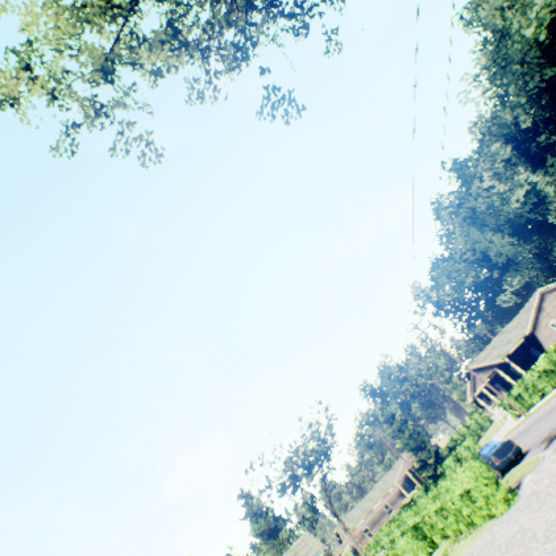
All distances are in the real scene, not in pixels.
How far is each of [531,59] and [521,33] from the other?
9.76ft

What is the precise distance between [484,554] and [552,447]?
305 inches

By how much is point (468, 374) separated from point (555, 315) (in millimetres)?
11442

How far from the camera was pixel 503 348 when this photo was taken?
151 ft

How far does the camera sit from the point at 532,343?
4667 centimetres

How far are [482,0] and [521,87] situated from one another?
43.5 ft

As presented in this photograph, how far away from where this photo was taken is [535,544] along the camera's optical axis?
10.6 meters

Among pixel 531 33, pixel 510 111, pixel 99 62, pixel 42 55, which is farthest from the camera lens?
pixel 510 111

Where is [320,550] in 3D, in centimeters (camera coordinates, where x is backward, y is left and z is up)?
(-3477, -348, -2200)

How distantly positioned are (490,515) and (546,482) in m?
4.52

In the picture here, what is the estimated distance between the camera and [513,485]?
1937cm

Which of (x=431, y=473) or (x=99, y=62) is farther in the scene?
(x=431, y=473)

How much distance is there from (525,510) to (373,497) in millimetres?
65563

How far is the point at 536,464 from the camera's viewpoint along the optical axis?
60.9 ft

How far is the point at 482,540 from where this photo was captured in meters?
15.7

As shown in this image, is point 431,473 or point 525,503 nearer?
point 525,503

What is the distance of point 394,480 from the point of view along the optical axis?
224 feet

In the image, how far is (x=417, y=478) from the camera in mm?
72656

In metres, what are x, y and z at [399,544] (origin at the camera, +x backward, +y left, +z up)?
(-24.36, -6.93, -15.11)

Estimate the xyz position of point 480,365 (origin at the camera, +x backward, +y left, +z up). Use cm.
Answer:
(-4706, -2243, -961)

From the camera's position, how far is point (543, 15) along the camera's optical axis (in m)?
39.1

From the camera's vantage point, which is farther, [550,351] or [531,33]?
[531,33]

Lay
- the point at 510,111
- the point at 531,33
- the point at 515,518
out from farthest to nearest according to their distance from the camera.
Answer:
the point at 510,111, the point at 531,33, the point at 515,518
